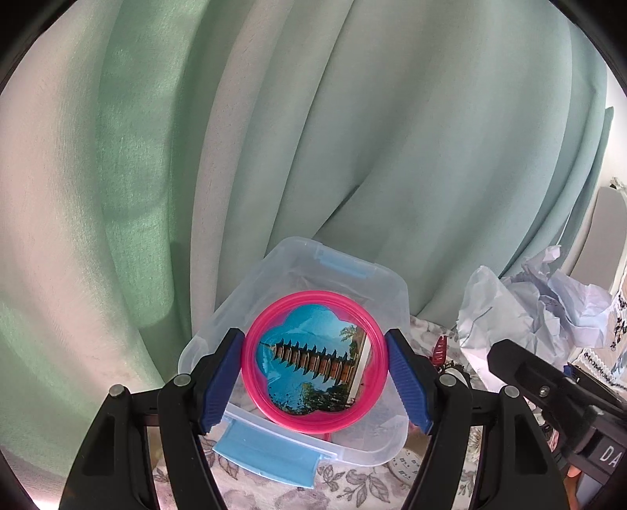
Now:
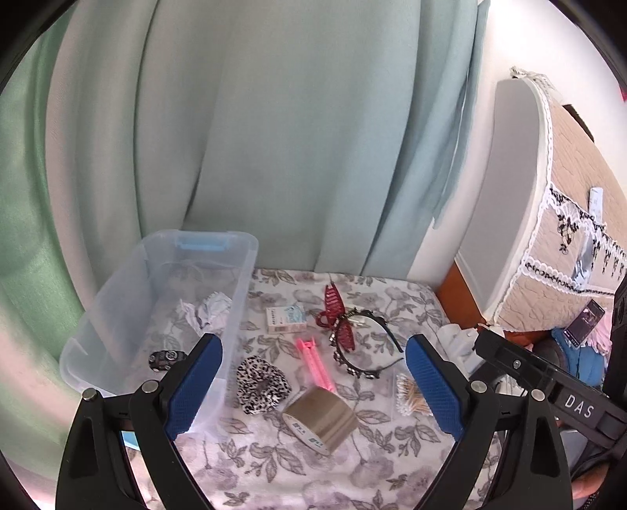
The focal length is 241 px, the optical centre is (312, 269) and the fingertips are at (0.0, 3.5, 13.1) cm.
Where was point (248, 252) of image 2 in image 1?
[399, 292]
